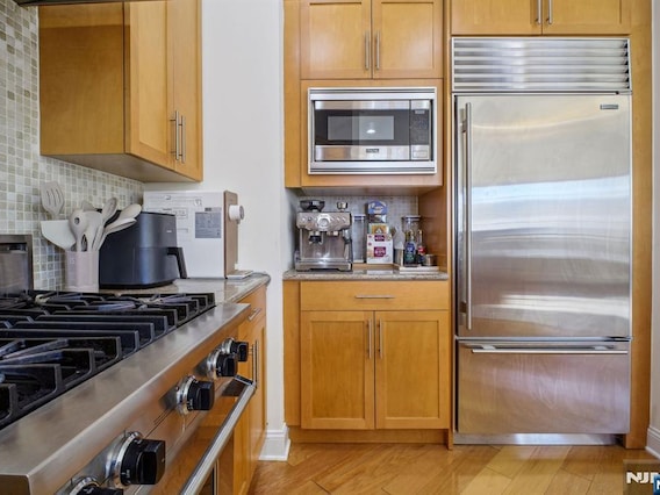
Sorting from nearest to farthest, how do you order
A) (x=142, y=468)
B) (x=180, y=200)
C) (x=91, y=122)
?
1. (x=142, y=468)
2. (x=91, y=122)
3. (x=180, y=200)

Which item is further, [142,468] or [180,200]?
[180,200]

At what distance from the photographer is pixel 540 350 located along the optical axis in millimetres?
1826

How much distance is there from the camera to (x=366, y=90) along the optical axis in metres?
1.92

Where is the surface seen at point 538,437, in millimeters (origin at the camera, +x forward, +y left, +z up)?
(1921, -1071, -977)

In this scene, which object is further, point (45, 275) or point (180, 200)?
point (180, 200)

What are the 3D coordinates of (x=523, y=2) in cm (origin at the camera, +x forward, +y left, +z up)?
(188, -97, 123)

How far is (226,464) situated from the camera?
1.04 metres

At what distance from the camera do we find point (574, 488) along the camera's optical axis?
5.28ft

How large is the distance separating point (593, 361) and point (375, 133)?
1.57 metres

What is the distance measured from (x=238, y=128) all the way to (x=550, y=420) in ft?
6.88

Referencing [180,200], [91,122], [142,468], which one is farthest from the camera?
[180,200]

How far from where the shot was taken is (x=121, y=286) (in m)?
1.33

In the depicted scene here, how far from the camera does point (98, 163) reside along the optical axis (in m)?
1.32

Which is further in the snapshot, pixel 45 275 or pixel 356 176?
pixel 356 176

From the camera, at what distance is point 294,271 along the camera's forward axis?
6.52 feet

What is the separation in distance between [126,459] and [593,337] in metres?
2.10

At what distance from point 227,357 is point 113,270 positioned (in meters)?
0.75

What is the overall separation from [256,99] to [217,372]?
1410 millimetres

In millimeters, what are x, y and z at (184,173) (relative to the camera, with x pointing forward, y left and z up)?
(1599, 633, 320)

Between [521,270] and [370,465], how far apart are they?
3.89 feet

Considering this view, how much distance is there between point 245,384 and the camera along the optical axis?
0.98 m

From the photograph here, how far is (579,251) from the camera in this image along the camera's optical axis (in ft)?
6.01
